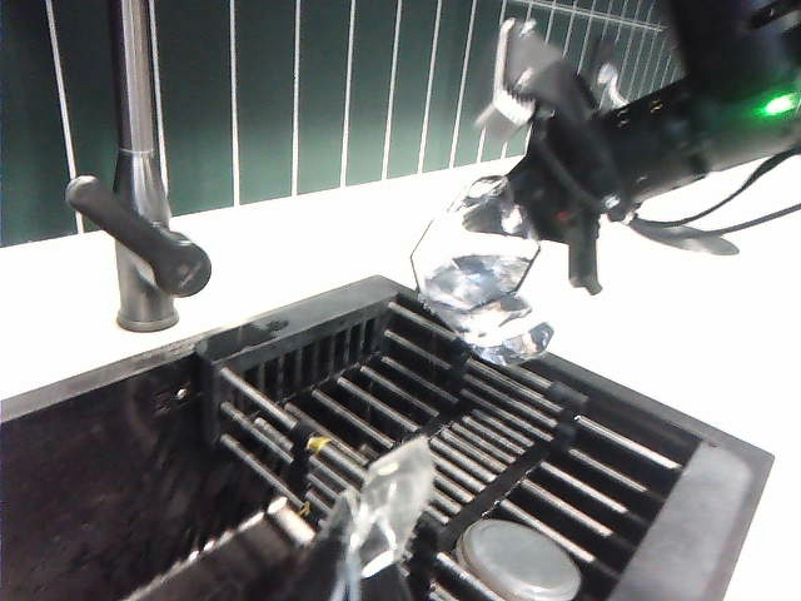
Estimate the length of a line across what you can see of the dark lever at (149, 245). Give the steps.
Actual size ≈ 11.0 cm
Edges: (69, 185), (203, 286)
Size in the image = √((203 - 69)² + (286 - 185)²) = 168 px
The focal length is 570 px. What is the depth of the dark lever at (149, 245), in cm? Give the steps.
Depth = focal length · actual size / size in the image = 570 · 11.0 / 168 = 37.3 cm
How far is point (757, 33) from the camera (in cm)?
27.2
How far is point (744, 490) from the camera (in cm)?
37.2
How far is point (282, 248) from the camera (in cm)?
64.9
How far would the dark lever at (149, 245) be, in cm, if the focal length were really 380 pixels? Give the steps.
Depth = focal length · actual size / size in the image = 380 · 11.0 / 168 = 24.9 cm
